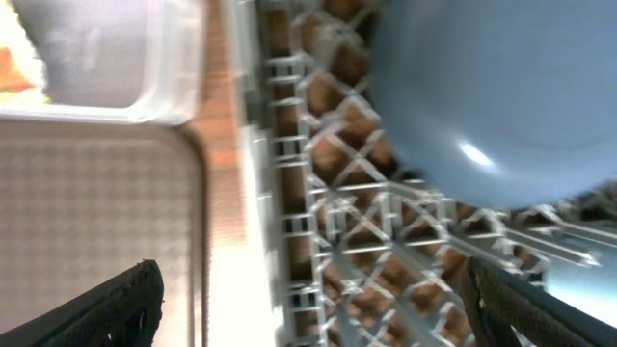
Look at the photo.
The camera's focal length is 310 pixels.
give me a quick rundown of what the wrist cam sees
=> A wire rack sits on a brown wood-toned surface, with a smooth blue-grey dish at the upper right. On the left there's a flat grey-brown item with rounded corners and a pale, see-through container above it. Two black gripper fingers poke in from the bottom, and the image is fairly blurry.
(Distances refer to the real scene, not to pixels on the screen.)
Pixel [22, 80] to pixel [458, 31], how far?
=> 337 millimeters
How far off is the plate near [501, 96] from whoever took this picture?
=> 175 millimeters
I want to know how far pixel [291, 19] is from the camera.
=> 270 millimeters
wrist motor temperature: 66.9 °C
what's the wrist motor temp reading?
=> 66.9 °C
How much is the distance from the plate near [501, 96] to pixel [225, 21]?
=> 225 millimeters
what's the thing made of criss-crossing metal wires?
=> It's a wire rack, like one for drying dishes.
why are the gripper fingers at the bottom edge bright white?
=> They aren't white, the gripper fingers at the bottom edge are black.
